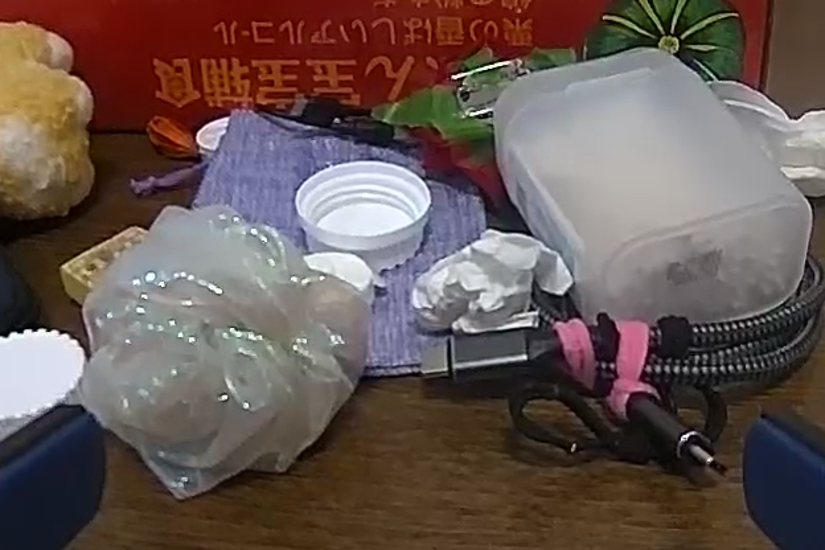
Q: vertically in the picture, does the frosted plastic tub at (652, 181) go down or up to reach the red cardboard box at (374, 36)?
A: Up
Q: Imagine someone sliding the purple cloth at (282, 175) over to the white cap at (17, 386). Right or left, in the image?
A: Left
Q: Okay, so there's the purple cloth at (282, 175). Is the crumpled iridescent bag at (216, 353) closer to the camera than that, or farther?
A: Closer
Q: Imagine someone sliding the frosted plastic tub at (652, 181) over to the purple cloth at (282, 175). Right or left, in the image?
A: Left
